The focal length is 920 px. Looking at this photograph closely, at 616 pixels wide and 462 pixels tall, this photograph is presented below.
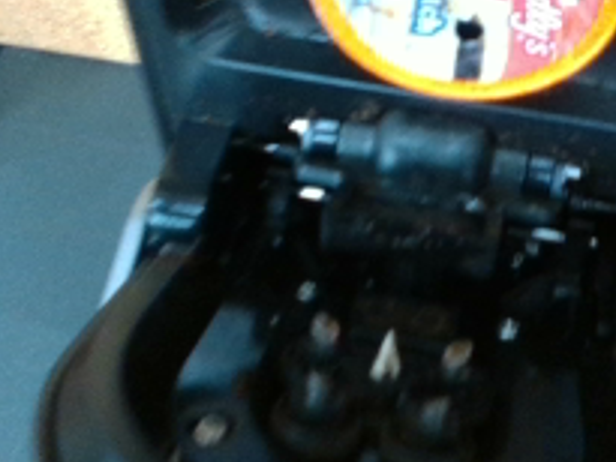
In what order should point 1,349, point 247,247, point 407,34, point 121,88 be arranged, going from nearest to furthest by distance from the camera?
point 407,34
point 247,247
point 1,349
point 121,88

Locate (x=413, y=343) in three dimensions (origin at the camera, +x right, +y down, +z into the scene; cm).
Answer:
(1.8, 2.0, 16.0)

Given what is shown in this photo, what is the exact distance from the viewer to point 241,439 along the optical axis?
14.3cm

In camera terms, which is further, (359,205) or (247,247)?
(247,247)

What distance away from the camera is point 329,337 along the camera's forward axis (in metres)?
0.155

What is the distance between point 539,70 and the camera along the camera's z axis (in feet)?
0.492

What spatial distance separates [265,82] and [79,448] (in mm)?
80

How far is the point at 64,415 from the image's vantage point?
13.9 cm

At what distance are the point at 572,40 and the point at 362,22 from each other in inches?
1.33

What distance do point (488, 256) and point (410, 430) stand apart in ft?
0.126

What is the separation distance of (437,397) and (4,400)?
36.3 cm

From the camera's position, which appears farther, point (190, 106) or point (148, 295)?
point (190, 106)

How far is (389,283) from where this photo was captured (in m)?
0.176

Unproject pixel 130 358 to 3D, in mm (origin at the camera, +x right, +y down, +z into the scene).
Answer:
(-28, 20, 149)

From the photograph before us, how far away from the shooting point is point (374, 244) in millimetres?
162

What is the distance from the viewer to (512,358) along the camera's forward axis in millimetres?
171

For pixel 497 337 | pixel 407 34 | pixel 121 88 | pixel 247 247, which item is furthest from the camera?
pixel 121 88

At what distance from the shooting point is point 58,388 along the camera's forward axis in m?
0.145

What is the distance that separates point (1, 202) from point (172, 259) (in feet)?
1.290

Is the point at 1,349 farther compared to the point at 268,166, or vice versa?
the point at 1,349

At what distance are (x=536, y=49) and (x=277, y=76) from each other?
52 mm

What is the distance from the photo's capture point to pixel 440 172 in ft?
0.582

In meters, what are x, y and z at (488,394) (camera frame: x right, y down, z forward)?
(0.030, 0.028, 0.154)
